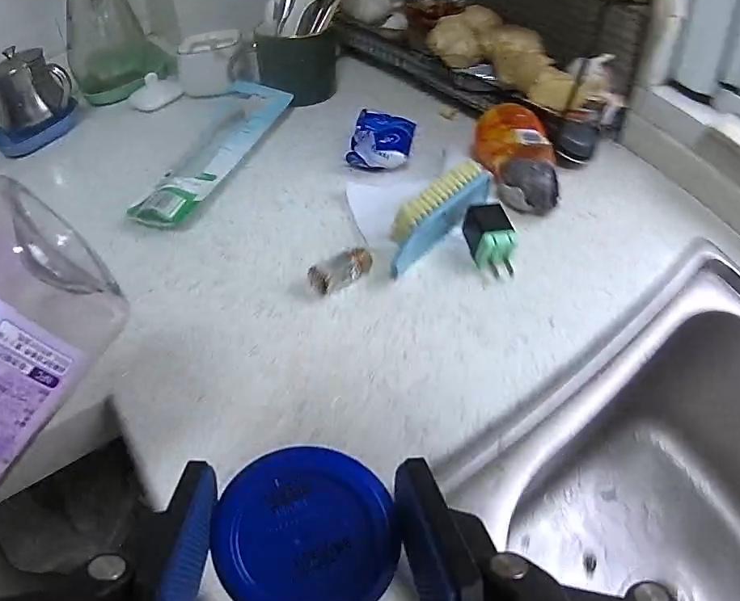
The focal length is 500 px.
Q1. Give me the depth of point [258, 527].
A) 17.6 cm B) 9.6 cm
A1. B) 9.6 cm

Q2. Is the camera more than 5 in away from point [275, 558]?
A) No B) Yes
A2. A) No

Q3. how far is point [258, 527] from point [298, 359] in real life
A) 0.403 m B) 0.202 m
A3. B) 0.202 m

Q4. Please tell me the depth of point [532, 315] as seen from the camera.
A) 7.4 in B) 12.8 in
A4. B) 12.8 in

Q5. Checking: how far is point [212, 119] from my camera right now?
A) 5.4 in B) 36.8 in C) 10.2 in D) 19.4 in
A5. D) 19.4 in

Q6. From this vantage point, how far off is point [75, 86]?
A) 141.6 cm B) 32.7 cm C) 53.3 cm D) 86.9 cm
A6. C) 53.3 cm

